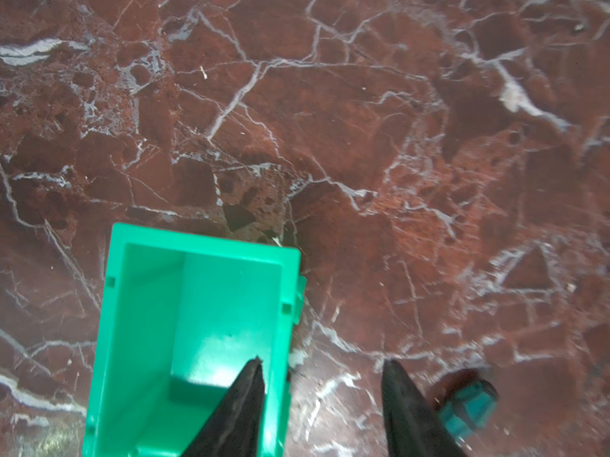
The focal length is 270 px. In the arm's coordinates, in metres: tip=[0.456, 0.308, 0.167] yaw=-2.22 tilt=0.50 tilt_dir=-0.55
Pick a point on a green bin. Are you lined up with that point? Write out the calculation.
Green bin: at (203, 298)
Where the gripper would land: (326, 281)
Gap right in the picture ≈ -0.111 m
Gap up in the picture ≈ -0.014 m
Picture right, in the arm's axes = (cos(yaw), sin(yaw)) = (cos(-2.22), sin(-2.22)) = (-0.605, -0.797)
Picture up, in the arm's axes = (-sin(yaw), cos(yaw)) = (0.797, -0.605)
Move = gap right × picture right + gap up × picture up = -0.111 × (-0.605, -0.797) + (-0.014) × (0.797, -0.605) = (0.056, 0.097) m
Goal = tip + move = (0.456, 0.308) + (0.056, 0.097) = (0.512, 0.405) m
Length of the move = √(0.056² + 0.097²) = 0.112 m
Lined up (within 0.02 m)? 0.112 ≥ 0.02, so no
